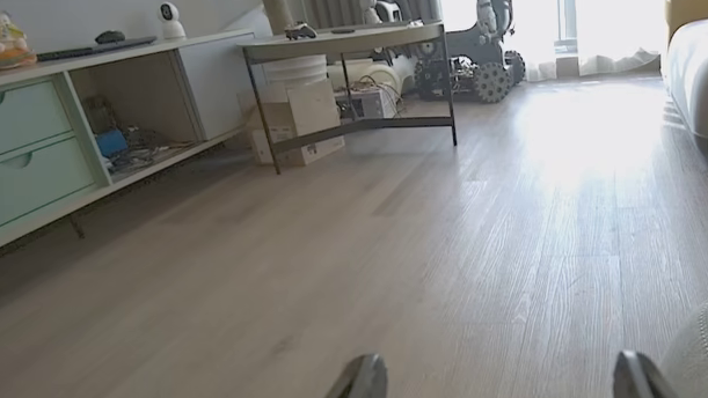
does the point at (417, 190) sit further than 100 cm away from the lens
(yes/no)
Yes
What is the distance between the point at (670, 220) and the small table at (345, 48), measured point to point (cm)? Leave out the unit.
140
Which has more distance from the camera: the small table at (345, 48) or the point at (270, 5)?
point at (270, 5)
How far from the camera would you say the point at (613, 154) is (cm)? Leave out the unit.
194
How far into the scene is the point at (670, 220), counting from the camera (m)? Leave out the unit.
1.33
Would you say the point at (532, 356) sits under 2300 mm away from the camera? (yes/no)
Yes
